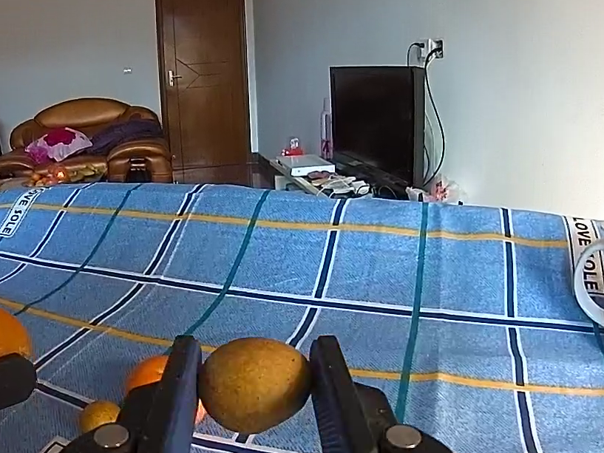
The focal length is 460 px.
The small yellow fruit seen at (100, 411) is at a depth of 21.6 centimetres.
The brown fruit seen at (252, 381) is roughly 2.8 centimetres across.
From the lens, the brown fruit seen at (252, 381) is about 10.4 centimetres away.
